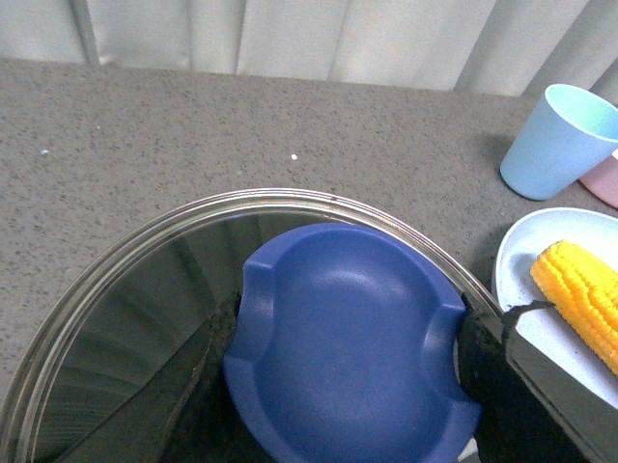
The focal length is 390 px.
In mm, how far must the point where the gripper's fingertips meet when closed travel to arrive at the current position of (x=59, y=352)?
92

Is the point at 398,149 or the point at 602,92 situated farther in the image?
the point at 602,92

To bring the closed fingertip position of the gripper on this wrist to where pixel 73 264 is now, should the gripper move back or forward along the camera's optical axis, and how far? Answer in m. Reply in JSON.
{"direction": "forward", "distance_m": 0.129}

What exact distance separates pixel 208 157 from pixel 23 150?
0.424 feet

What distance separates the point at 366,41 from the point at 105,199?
29.5cm

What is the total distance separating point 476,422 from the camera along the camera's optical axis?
78mm

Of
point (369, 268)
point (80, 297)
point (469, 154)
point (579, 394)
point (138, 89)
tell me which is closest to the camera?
point (579, 394)

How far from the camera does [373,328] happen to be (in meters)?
0.09

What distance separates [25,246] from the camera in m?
0.23

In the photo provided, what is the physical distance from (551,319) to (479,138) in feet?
0.72

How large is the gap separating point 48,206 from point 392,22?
1.128ft

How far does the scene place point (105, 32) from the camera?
327 millimetres

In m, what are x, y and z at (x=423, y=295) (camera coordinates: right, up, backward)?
(0.028, -0.014, -0.093)

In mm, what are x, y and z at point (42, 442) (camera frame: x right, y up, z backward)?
(-75, -58, -108)

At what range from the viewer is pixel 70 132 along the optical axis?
0.29 m

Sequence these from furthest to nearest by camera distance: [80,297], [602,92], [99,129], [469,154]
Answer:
1. [602,92]
2. [469,154]
3. [99,129]
4. [80,297]

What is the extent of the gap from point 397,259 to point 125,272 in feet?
0.32

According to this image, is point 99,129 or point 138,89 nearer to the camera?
point 99,129

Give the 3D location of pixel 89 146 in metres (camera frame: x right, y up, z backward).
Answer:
(-0.167, 0.069, -0.290)

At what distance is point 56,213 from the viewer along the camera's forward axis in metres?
0.25

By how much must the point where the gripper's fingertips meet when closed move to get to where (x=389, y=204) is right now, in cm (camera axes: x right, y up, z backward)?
(5.7, 4.6, -22.1)

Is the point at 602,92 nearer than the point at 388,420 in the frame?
No

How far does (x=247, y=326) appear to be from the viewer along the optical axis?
0.268ft

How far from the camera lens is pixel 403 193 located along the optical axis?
0.34 m

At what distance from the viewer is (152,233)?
14.8cm

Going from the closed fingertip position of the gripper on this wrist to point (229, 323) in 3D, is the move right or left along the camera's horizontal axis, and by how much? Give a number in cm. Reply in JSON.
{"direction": "left", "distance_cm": 2.7}

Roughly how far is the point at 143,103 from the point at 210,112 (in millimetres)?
57
